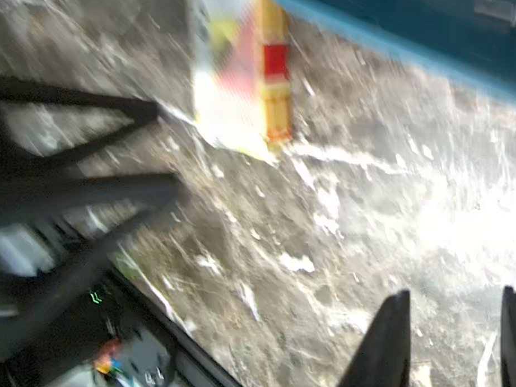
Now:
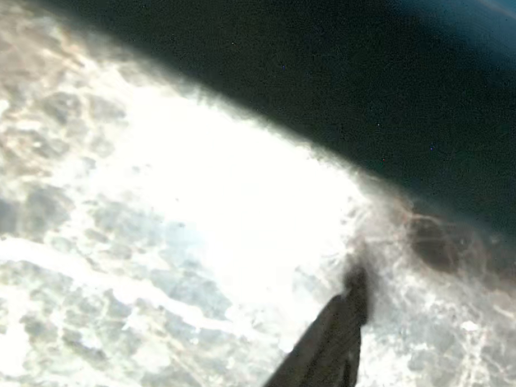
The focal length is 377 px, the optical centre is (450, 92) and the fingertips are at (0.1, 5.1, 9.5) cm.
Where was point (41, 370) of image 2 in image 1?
[344, 214]
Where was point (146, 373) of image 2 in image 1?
[376, 205]
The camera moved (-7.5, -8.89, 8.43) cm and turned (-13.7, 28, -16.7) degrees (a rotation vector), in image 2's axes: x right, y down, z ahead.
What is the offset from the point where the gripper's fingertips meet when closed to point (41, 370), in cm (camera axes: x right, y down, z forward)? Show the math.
Match in image 1: (344, 214)
Lens distortion: small
Without the rotation = (344, 214) rotated by (13.7, -28, 16.7) degrees = (73, 66)
Disparity in y = 66 - 370 = -304 px
Pixels from centre = 66 - 92 = -26 px
Depth = (focal length * move down - pixels from centre * move ahead) / disparity = (377 * (-8.89) - (-26) * 8.43) / (-304) = (-3351.53 - (-219.18)) / (-304) = -3132.35 / (-304) = 10.3 cm
Right of the camera ~ -11.2 cm
Down from the camera ~ 7.1 cm
From the fingertips = (right, down, depth) - fingertips = (-11.2, 7.1, 10.3) - (0.1, 5.1, 9.5) = (-11.3, 2.0, 0.8) cm
Between the fingers? no
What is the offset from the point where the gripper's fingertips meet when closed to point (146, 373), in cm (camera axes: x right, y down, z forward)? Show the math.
Match in image 1: (376, 205)
Lens distortion: small
Without the rotation = (376, 205) rotated by (13.7, -28, 16.7) degrees = (128, 66)
Disparity in y = 66 - 373 = -307 px
Pixels from centre = 66 - 92 = -26 px
Depth = (focal length * move down - pixels from centre * move ahead) / disparity = (377 * (-8.89) - (-26) * 8.43) / (-307) = (-3351.53 - (-219.18)) / (-307) = -3132.35 / (-307) = 10.2 cm
Right of the camera ~ -8.3 cm
Down from the camera ~ 7.1 cm
From the fingertips = (right, down, depth) - fingertips = (-8.3, 7.1, 10.2) - (0.1, 5.1, 9.5) = (-8.4, 2.0, 0.7) cm
Between the fingers? no
